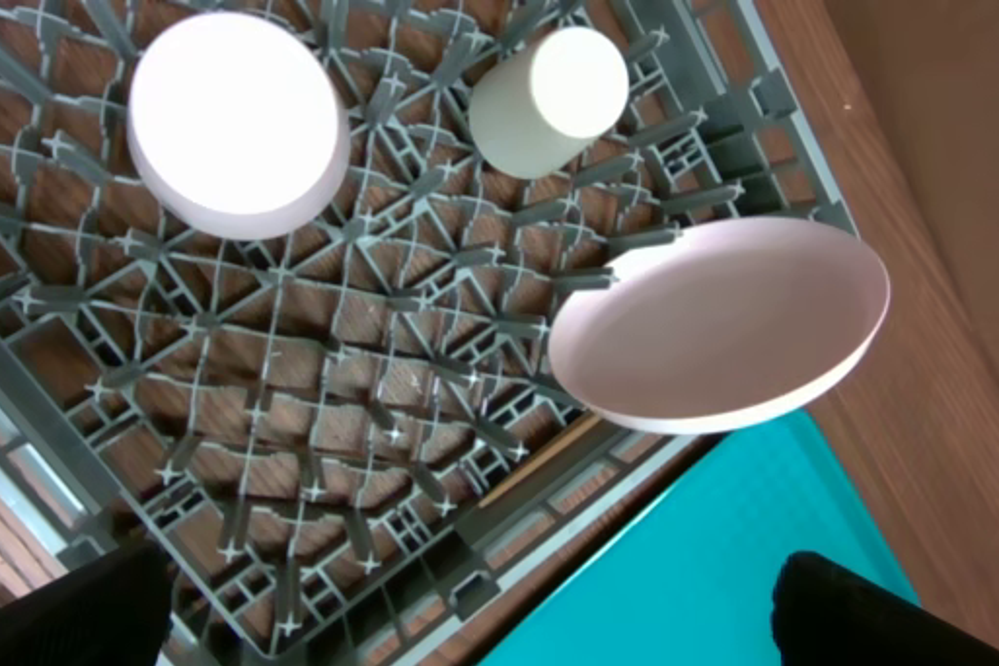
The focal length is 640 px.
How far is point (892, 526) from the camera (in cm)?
58.8
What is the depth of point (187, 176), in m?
0.296
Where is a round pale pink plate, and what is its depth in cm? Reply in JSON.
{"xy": [731, 328], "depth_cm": 36.3}
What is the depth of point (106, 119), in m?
0.367
